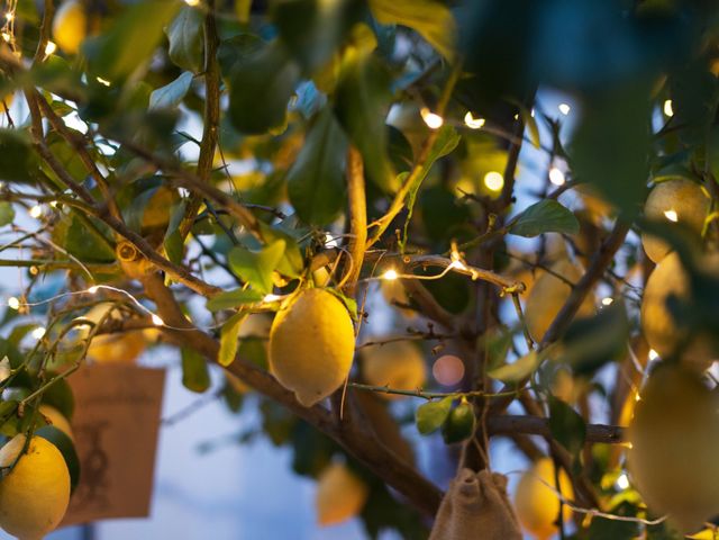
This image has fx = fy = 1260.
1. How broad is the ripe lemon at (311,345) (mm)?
About 59 mm
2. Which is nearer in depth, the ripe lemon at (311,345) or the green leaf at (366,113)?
The green leaf
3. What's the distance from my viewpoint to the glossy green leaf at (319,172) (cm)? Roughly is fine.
About 82 cm
